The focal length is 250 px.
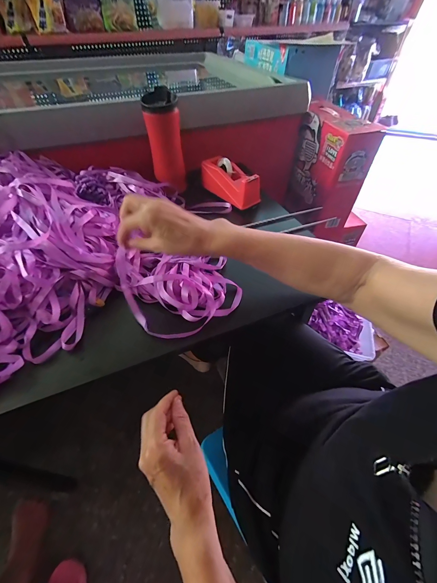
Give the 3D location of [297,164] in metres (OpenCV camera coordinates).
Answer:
(0.252, -0.405, 0.798)

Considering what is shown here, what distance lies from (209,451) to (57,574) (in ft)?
2.041

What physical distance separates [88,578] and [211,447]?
2.071 ft

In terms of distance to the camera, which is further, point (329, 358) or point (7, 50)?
point (7, 50)

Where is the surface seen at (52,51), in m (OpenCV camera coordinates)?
(-1.188, -1.711, 1.787)

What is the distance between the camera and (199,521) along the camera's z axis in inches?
9.99

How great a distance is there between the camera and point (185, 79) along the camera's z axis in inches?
82.70

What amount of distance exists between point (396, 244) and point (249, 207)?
1988 millimetres

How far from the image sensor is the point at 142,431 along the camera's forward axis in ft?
0.996

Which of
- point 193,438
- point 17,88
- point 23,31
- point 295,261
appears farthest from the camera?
point 17,88

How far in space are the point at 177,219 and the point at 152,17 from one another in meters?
2.549

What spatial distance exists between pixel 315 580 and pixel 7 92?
286.0 cm

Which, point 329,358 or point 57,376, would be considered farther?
point 329,358

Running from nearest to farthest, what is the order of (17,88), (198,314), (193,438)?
(193,438) → (198,314) → (17,88)

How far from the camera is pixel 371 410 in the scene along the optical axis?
266 mm

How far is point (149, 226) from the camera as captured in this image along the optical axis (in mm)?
310

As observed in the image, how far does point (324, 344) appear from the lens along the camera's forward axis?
53.8 cm

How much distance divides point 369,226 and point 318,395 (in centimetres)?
200.4

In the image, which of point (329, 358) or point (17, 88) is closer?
point (329, 358)

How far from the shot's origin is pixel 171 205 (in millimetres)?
318

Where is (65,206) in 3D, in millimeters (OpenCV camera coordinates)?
(-262, -145, 429)

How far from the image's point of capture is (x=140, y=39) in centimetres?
184.1

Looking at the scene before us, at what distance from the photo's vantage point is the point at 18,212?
0.398 meters
